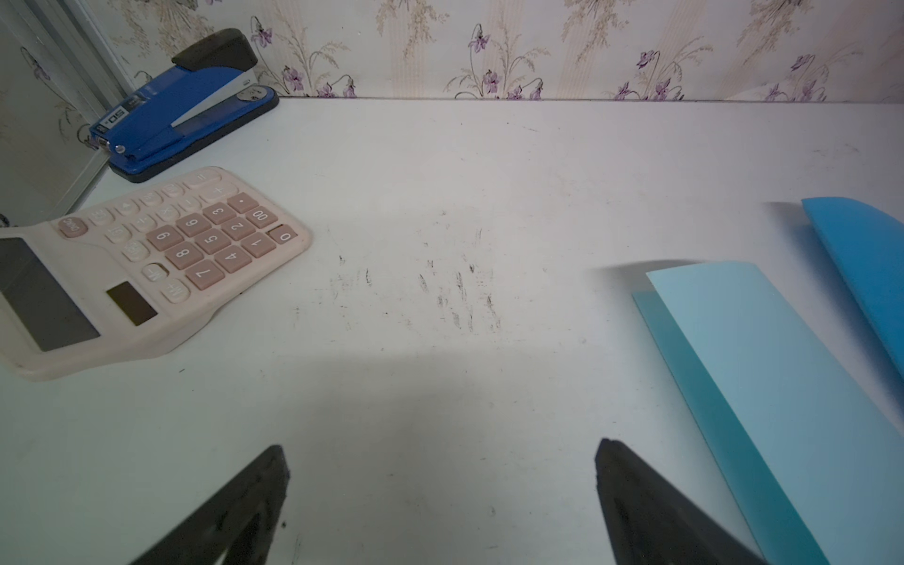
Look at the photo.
To grasp the calculator located at [147, 264], the jaws have to slide left.
Measured along the approach axis, the fingertips are short of the calculator located at [147, 264] by 11.4cm.
The vertical component of the calculator located at [147, 264]'s offset from the gripper axis, in the wrist image, is 0.8cm up.
